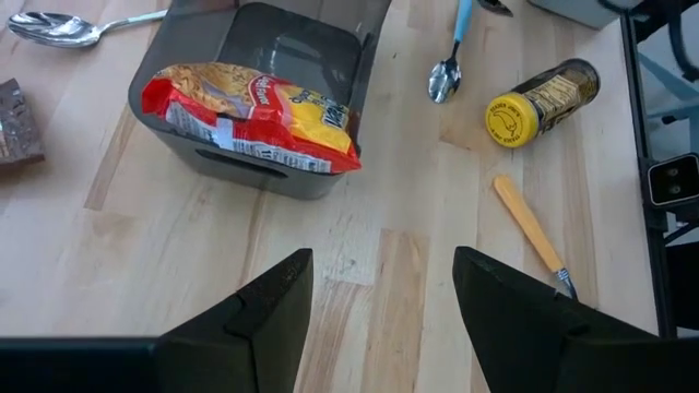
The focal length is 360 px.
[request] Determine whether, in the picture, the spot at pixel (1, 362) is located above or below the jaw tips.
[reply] below
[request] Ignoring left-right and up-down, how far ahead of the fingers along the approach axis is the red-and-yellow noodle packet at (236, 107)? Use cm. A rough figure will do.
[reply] about 9 centimeters
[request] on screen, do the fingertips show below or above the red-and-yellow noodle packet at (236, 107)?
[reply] below
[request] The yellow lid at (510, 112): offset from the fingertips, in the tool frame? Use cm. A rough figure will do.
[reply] right by 13 centimeters; up by 2 centimeters; forward by 22 centimeters
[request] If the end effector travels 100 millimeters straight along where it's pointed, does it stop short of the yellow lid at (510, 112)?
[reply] yep
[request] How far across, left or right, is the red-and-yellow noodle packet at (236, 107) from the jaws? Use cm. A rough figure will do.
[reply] left by 7 centimeters
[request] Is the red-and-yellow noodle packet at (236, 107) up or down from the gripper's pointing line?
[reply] up
